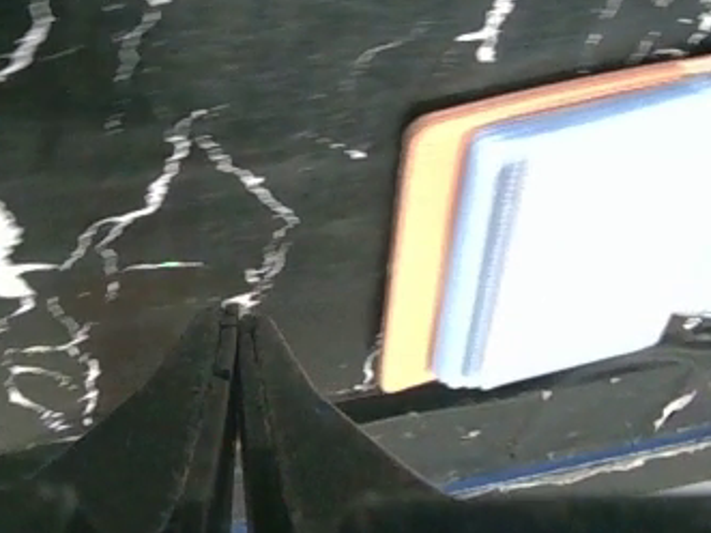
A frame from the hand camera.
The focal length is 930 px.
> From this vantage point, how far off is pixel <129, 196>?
17.8 centimetres.
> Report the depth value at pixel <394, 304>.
23.0 centimetres.
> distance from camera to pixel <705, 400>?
38.1 centimetres.
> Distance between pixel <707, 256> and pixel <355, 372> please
9.7 centimetres.
